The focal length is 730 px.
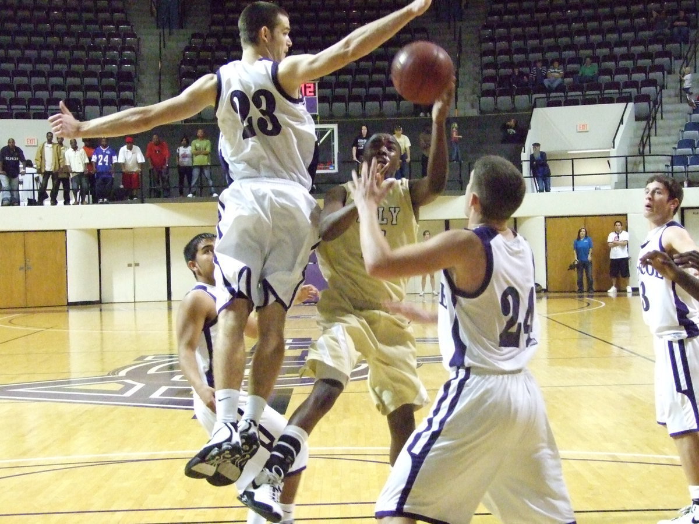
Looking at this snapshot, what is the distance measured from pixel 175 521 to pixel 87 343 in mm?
8339

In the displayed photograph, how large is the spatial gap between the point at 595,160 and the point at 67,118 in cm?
1958

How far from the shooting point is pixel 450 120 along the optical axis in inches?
845

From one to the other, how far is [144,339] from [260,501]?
964 cm

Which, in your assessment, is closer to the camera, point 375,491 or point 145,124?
point 145,124

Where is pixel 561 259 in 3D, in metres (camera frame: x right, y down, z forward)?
(5.90, -0.07, 20.34)

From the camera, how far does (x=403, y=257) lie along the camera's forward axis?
2607mm

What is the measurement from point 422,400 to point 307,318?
37.8ft

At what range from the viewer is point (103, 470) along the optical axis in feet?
16.4

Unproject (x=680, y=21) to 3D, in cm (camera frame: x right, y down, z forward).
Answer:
(1009, -736, 2236)

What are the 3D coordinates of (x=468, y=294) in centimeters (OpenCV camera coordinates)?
(44, 12, 270)

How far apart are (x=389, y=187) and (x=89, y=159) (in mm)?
18486

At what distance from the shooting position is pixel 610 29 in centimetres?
2317

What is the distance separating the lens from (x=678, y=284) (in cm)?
389

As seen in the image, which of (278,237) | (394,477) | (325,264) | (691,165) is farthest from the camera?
(691,165)

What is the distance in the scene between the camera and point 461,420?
2623 mm

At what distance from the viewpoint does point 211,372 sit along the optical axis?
12.9 feet

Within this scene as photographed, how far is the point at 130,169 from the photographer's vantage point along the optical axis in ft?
62.5

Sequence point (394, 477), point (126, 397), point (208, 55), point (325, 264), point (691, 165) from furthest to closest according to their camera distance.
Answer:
point (208, 55), point (691, 165), point (126, 397), point (325, 264), point (394, 477)

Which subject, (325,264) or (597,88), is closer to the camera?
(325,264)

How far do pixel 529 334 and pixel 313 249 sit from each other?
1.15 m

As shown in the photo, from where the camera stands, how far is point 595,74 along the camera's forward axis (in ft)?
70.2

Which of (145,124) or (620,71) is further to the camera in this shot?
(620,71)
